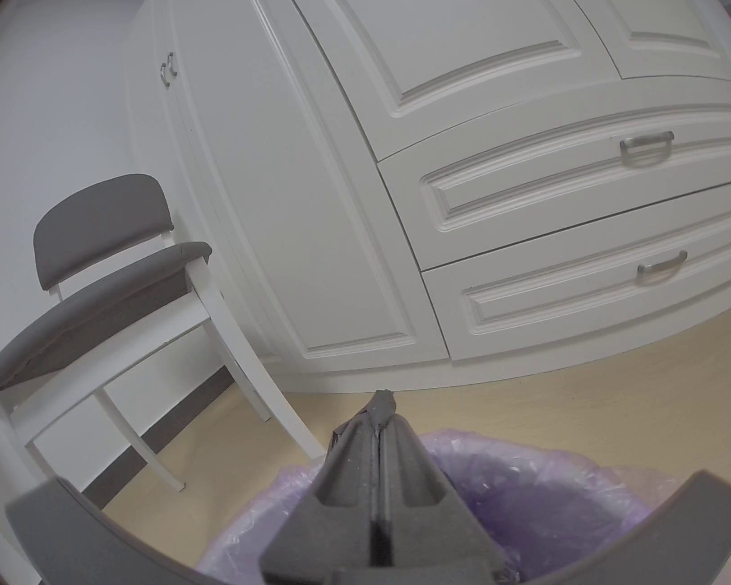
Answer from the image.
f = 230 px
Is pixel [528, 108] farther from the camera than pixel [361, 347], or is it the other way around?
pixel [361, 347]

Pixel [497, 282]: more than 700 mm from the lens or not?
no

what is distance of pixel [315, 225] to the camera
about 418 mm

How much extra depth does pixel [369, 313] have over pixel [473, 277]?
about 107 mm

